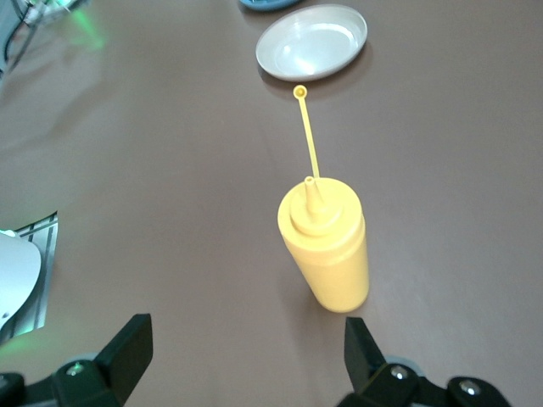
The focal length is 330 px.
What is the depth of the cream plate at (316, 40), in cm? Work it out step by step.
Real span: about 19.5 cm
Edges: (260, 64), (364, 22)
Apparent span = sqrt((364 - 260)^2 + (64 - 22)^2) = 112 px
Distance from the camera = focal length * real span / apparent span = 330 * 19.5 / 112 = 57.5 cm
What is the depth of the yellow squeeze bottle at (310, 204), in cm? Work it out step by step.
Real span: about 5.5 cm
Edges: (279, 220), (349, 186)
Apparent span = sqrt((349 - 279)^2 + (220 - 186)^2) = 78 px
Distance from the camera = focal length * real span / apparent span = 330 * 5.5 / 78 = 23.3 cm
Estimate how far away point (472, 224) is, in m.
0.359
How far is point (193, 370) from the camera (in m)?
0.361
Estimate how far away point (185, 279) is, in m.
0.424
